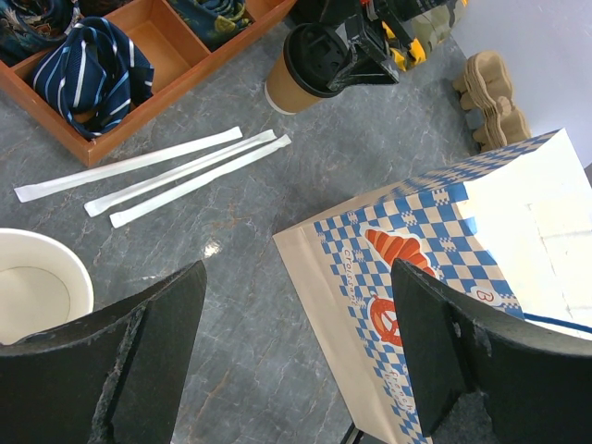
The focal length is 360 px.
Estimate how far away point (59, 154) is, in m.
0.354
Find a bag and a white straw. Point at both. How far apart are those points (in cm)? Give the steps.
Bag: at (424, 219), depth ≈ 25.2 cm
White straw: at (28, 193), depth ≈ 33.6 cm
Gap across the image ≈ 34.2 cm
Depth gap = 33.6 - 25.2 = 8.4 cm
Straight-line distance = √(gap across the image² + depth gap²) = √(34.2² + 8.4²) = 35.2 cm
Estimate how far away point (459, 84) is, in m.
0.688
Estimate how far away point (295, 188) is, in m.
0.487
